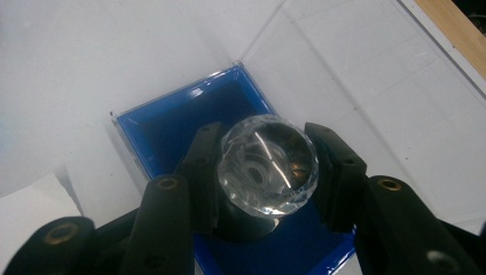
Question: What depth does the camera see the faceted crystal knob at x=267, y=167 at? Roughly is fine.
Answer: about 9 cm

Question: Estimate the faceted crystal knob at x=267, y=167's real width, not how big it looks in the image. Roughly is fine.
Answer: about 3 cm

